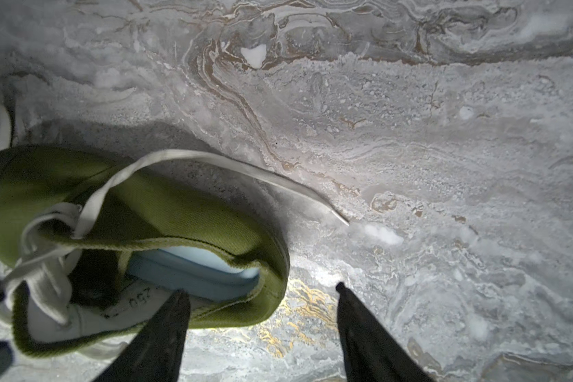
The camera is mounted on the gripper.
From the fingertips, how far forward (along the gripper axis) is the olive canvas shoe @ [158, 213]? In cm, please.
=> 6.7 centimetres
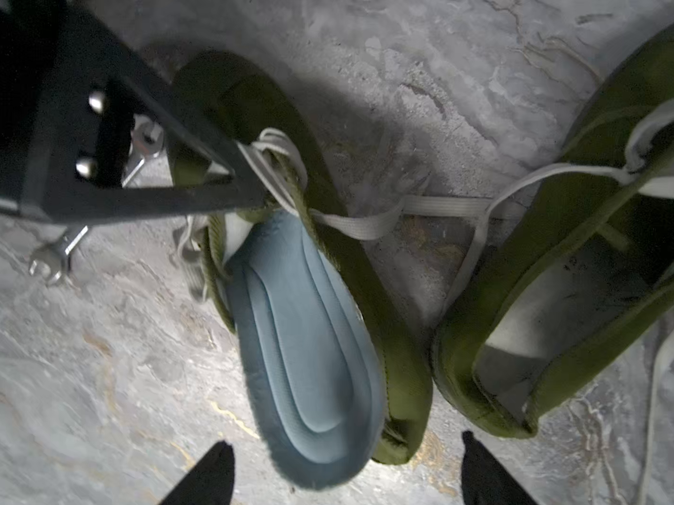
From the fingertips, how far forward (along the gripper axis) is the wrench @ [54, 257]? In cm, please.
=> 16.7 centimetres
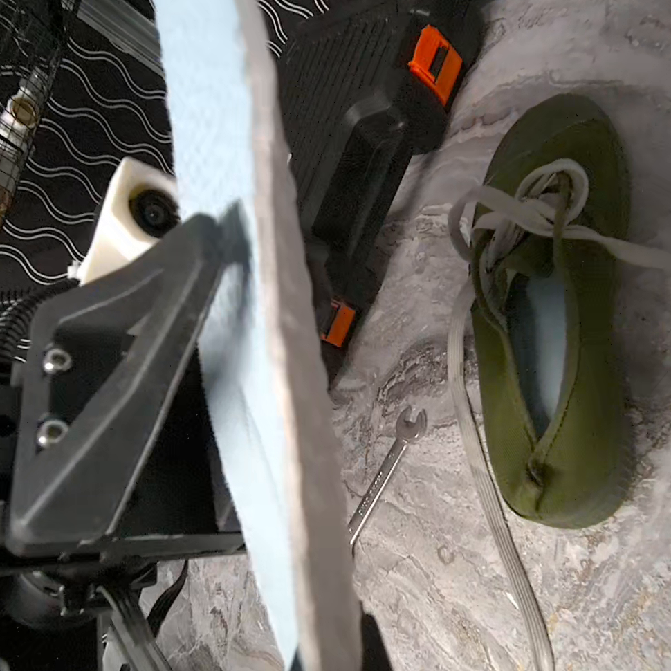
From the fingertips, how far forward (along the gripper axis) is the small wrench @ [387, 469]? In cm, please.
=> 24.5 centimetres
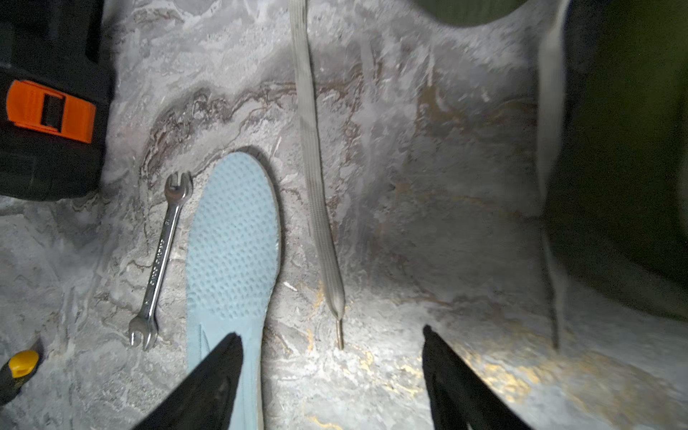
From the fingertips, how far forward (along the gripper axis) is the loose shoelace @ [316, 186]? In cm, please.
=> 9.1 centimetres
